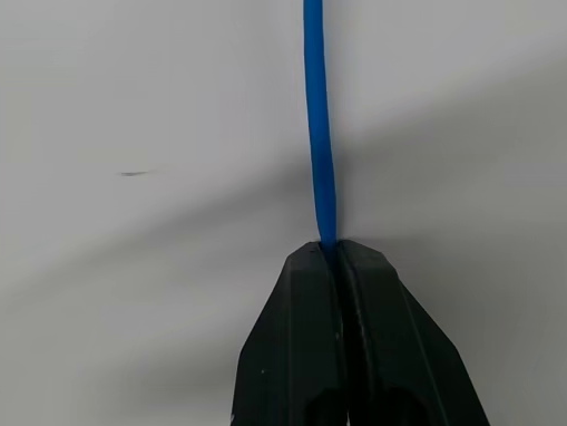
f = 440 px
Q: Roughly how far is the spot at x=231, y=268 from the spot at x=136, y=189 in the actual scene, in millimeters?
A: The distance is about 35 millimeters.
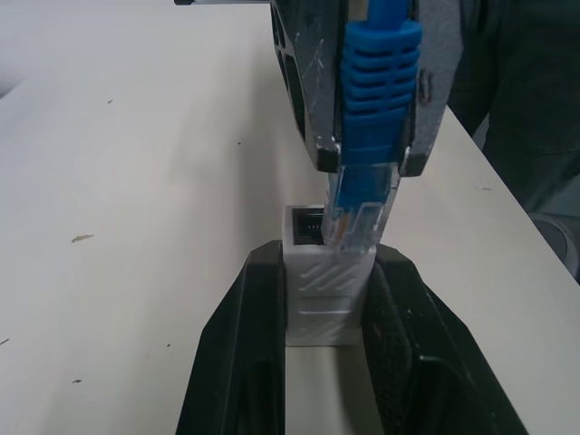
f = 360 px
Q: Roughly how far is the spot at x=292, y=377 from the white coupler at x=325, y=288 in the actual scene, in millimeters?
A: The distance is about 25 millimeters.
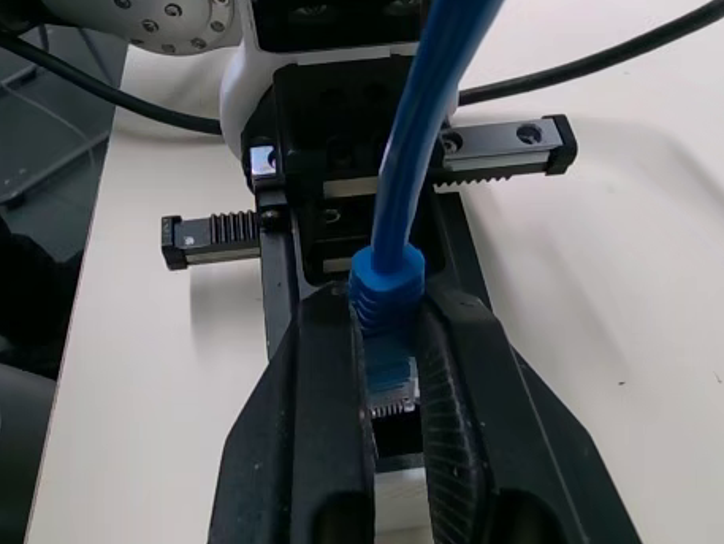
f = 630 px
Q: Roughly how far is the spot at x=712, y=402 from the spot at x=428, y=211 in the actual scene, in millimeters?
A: The distance is about 86 millimeters.
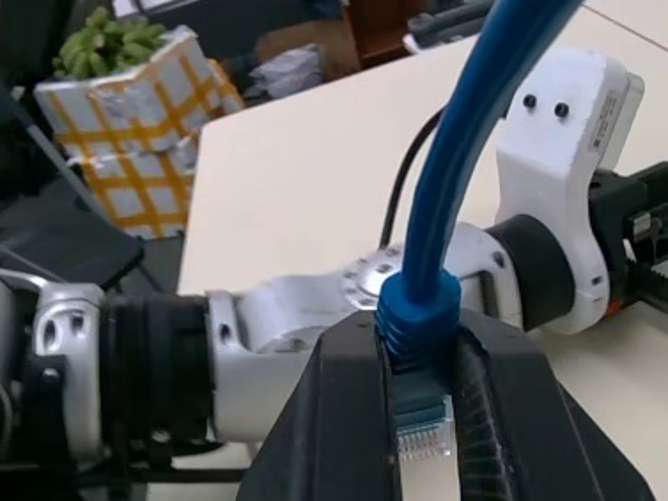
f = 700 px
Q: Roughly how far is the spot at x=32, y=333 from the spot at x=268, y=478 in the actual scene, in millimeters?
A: The distance is about 209 millimeters.
